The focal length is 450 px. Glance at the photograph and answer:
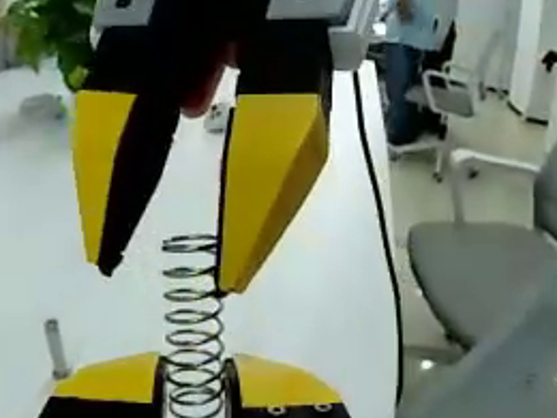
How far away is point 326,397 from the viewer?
9.1 cm

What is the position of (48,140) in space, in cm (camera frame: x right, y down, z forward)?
(-42.3, -12.0, 75.1)

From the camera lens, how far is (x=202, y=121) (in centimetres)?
91.9

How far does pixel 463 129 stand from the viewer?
3.59 metres

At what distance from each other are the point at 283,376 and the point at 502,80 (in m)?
5.56

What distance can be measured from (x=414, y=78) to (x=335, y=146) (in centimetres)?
230.1

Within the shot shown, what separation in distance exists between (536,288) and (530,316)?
18 millimetres

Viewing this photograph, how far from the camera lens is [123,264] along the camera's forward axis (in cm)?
46.1

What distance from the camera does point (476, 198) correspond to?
251.0 cm

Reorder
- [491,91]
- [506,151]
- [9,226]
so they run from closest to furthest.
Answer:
1. [9,226]
2. [506,151]
3. [491,91]

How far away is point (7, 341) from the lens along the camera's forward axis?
0.33 meters

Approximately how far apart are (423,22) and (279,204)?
3.00 meters

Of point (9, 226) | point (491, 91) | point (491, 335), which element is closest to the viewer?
point (491, 335)

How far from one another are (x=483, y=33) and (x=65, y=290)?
17.660 ft

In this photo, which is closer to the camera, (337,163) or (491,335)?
(491,335)

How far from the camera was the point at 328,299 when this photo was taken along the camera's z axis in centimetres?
45.1

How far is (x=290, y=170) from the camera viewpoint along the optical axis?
9.9cm

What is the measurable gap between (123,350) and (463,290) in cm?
78.2

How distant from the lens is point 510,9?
4394 mm

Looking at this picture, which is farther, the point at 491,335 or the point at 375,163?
the point at 375,163

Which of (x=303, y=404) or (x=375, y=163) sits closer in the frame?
(x=303, y=404)

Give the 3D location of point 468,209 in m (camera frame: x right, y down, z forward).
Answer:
(1.064, 0.026, 2.383)

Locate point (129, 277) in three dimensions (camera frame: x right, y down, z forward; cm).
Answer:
(-15.0, 7.3, 44.4)
